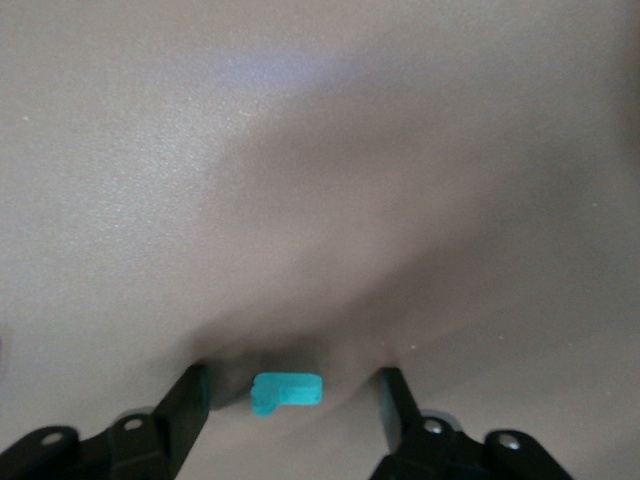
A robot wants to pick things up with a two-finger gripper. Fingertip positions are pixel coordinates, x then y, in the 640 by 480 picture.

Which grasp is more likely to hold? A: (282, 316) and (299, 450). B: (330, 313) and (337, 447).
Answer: A

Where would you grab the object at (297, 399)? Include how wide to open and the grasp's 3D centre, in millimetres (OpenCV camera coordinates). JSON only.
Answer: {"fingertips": [[215, 393], [363, 381]], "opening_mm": 57, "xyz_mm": [-13, 56, 148]}

